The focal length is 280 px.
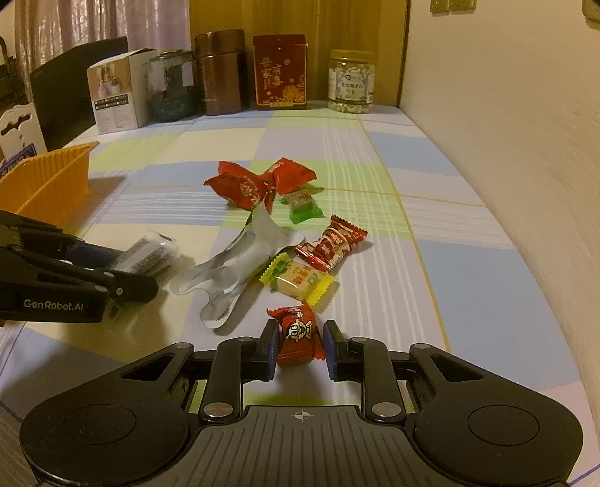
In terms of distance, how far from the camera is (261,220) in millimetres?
218

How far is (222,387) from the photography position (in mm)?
64

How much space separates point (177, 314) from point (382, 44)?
686mm

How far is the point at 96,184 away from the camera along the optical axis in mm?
357

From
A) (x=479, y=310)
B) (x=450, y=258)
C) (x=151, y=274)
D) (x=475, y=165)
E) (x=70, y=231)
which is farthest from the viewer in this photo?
(x=475, y=165)

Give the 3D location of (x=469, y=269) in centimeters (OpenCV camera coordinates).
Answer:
(14.6, 2.1, 21.5)

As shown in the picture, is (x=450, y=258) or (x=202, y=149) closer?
(x=450, y=258)

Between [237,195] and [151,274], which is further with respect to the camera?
[237,195]

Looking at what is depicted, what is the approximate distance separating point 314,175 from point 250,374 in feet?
0.804

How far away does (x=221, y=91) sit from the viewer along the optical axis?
0.537 metres

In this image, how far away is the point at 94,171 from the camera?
1.299 feet

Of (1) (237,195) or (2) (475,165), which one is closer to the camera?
(1) (237,195)

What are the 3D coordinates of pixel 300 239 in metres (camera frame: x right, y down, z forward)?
(0.001, -0.004, 0.245)

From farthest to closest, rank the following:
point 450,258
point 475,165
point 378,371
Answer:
point 475,165 > point 450,258 > point 378,371

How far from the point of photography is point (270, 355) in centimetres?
9.2

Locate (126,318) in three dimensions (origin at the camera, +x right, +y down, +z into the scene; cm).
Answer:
(-12.8, 5.3, 17.8)

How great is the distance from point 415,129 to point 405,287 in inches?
16.61

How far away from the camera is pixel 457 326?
173 millimetres

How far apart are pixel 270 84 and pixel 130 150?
1.017 ft

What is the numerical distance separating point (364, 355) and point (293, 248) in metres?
0.149

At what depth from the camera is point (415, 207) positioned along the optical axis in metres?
0.286

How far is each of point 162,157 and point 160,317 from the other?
0.319m

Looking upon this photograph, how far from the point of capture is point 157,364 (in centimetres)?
7.5
